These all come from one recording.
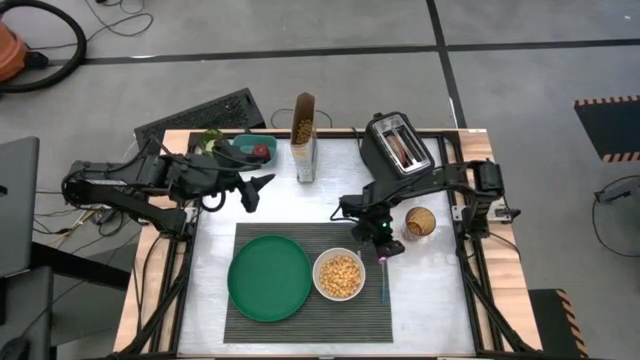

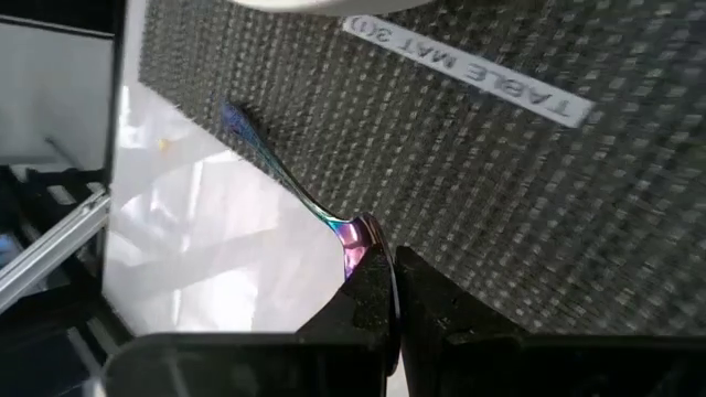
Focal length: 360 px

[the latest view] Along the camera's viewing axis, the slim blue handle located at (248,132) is 20.6 centimeters out.
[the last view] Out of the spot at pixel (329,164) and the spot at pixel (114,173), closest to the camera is the spot at pixel (329,164).
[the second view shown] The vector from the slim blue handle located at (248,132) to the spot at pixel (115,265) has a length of 24.3 centimeters.
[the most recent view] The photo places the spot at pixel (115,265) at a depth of 34.3 centimeters.
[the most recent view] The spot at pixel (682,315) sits 11.0 centimeters from the camera.
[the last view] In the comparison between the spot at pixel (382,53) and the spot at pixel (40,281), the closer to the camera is the spot at pixel (382,53).
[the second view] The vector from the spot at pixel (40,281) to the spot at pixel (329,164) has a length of 31.3 centimeters.
